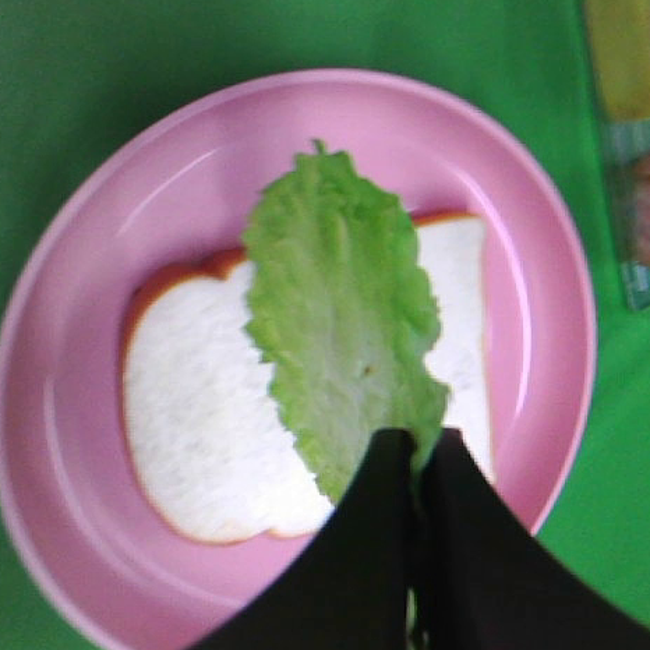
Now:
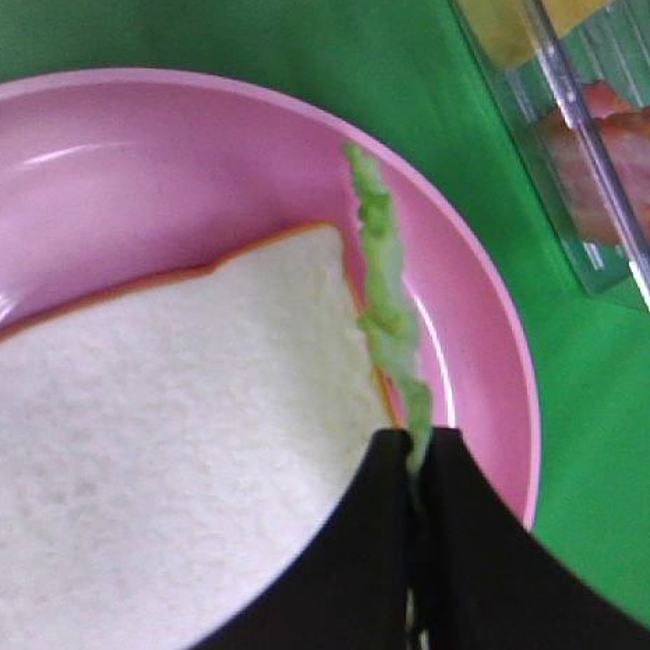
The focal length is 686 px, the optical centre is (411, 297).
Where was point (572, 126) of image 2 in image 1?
out of view
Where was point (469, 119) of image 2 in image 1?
[574, 152]
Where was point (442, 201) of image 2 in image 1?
[563, 216]
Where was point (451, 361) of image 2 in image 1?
[530, 340]
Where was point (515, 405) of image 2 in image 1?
[573, 382]
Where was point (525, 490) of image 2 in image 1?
[566, 449]
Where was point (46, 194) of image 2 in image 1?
[280, 148]
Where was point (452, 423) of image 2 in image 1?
[521, 387]
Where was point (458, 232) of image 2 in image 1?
[567, 242]
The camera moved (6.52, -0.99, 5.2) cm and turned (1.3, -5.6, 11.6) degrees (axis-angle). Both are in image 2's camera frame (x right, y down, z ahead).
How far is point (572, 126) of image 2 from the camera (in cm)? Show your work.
Same point in image 1: out of view, so can't triangulate
Depth by eye ≈ 20.3 cm
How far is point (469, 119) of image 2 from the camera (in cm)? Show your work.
Same point in image 1: (574, 152)
Lens distortion: small
Corrected for the turn = (574, 152) rotated by (-1.3, 5.6, -11.6) degrees = (613, 127)
Parallax in x = 613 - 469 = 144 px
Pixels from centre = 613 - 411 = 202 px
Depth = (focal length · move right - pixels from centre · move ahead) / parallax = (686 · 6.52 - 202 · 5.2) / 144 = (4472.72 - 1050.4) / 144 = 3422.32 / 144 = 23.8 cm
